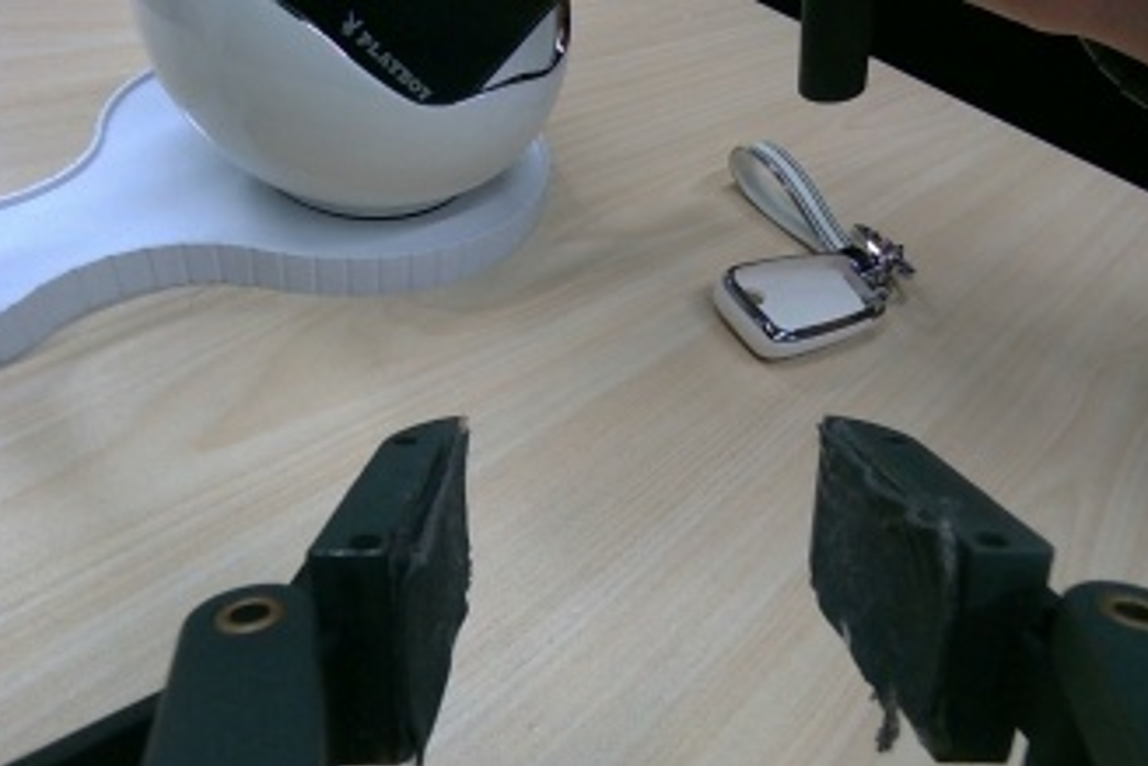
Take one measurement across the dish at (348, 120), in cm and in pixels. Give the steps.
True size ~ 11.3 cm
Opposite edges: (180, 108), (551, 108)
Size in pixels = 551 - 180 = 371 px
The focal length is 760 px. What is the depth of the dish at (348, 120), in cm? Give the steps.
Distance = focal length * true size / size in pixels = 760 * 11.3 / 371 = 23.1 cm
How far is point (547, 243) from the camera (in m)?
0.300
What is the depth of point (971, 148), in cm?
44.3
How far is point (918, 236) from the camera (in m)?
0.361
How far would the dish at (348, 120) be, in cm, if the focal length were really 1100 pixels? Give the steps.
Distance = focal length * true size / size in pixels = 1100 * 11.3 / 371 = 33.5 cm
